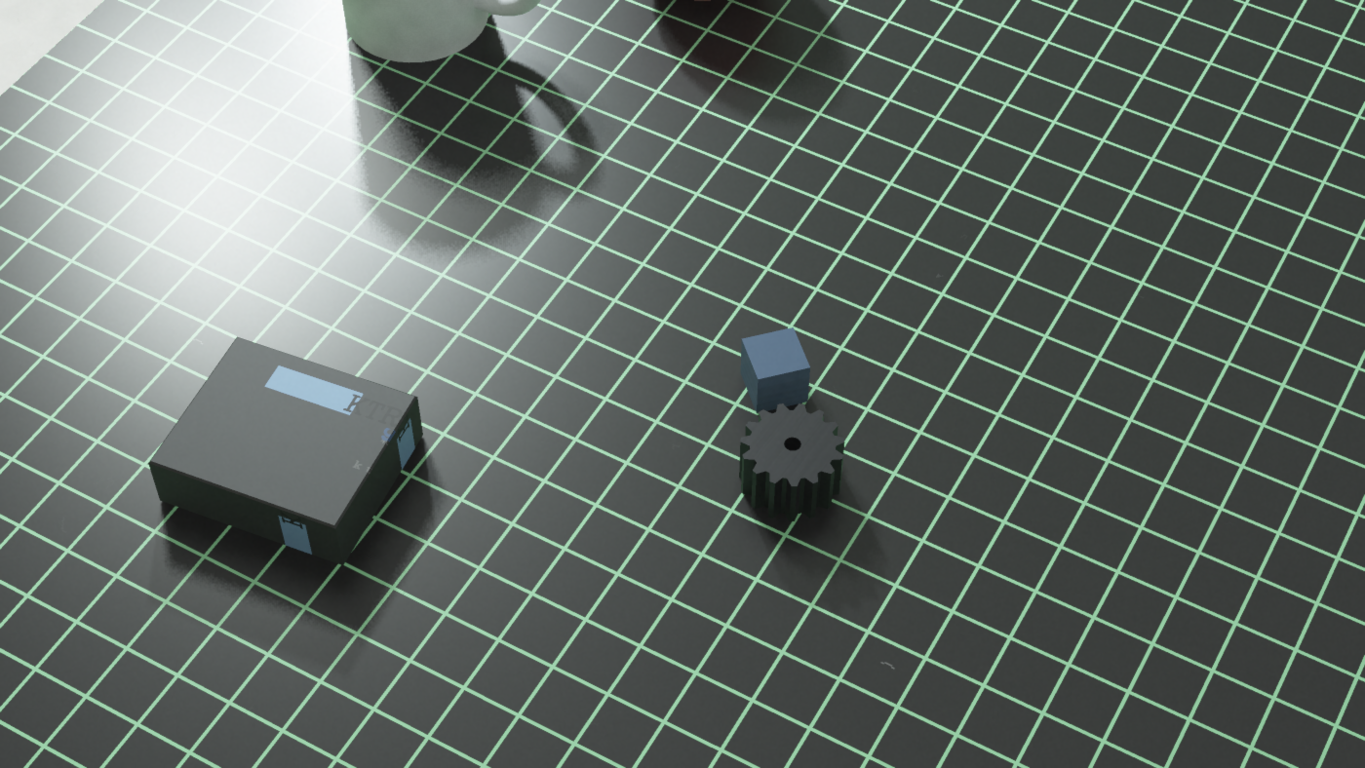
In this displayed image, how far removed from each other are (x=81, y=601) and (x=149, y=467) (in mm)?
58

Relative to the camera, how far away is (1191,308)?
3.105ft

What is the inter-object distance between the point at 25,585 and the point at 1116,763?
42.1 centimetres

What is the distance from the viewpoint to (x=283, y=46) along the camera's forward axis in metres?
1.049

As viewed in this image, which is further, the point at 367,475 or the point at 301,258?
the point at 301,258

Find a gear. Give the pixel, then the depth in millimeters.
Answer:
(791, 462), 865 millimeters

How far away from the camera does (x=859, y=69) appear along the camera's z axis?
1.039 meters

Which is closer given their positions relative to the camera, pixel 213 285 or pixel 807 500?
pixel 807 500

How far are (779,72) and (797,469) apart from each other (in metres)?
0.251

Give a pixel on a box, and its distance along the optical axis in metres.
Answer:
(288, 449), 0.865 metres

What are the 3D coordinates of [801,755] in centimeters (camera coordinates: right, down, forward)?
(4.4, 13.7, 81.0)

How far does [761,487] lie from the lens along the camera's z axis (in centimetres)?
87.0

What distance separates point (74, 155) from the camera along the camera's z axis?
1.003m

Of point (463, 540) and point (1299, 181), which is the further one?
point (1299, 181)

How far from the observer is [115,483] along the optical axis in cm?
88.7

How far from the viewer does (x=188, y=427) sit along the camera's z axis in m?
0.872

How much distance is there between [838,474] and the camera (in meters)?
0.873

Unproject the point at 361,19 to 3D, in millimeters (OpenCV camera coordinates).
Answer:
(-150, -170, 1032)

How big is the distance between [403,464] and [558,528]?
70 mm
